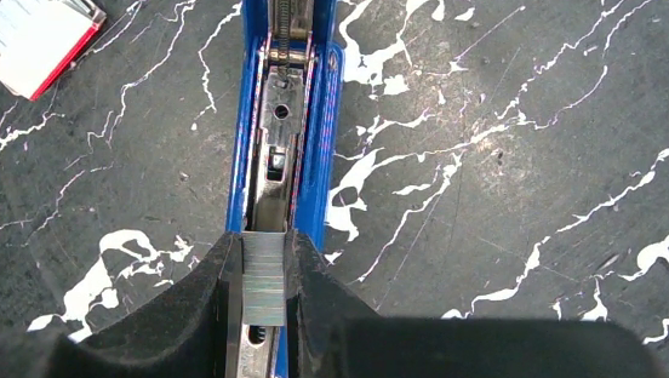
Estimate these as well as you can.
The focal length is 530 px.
Could you check if the single staple strip @ 262,297 is closer to the camera than 20 cm? True or false?

true

Work out which of pixel 201,353 and pixel 623,240 is closer to the camera.

pixel 201,353

Check: pixel 109,216 nearer than 10 cm to camera? True or false?

false

